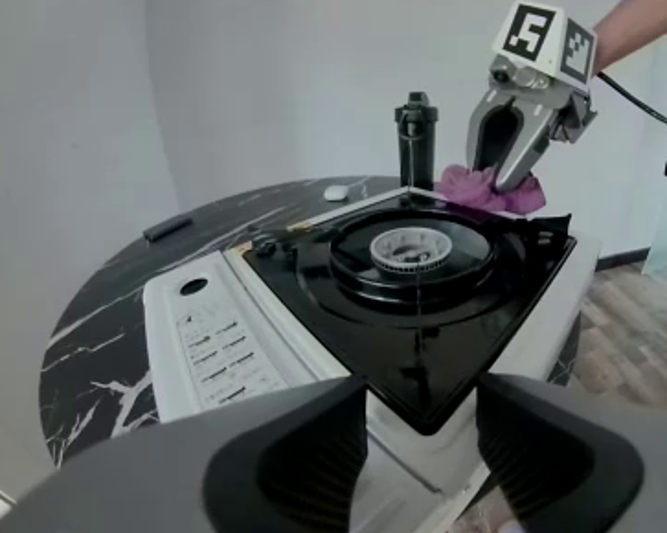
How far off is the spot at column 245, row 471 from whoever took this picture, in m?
0.055
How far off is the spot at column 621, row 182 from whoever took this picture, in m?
0.910
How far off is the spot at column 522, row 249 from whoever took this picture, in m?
0.182
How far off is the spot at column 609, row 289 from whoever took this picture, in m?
1.110
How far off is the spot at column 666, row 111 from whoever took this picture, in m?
0.625
